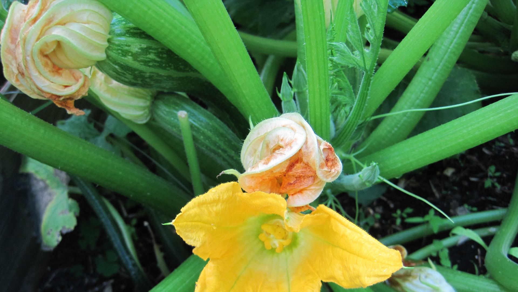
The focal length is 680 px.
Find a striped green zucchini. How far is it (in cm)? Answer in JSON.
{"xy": [203, 134], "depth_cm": 51.4}
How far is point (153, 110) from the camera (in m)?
0.53
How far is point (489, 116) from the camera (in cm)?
42.0
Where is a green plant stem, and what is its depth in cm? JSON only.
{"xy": [444, 225], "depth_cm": 56.9}
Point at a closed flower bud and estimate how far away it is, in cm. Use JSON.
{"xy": [287, 159], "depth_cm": 37.1}
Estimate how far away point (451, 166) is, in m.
0.63
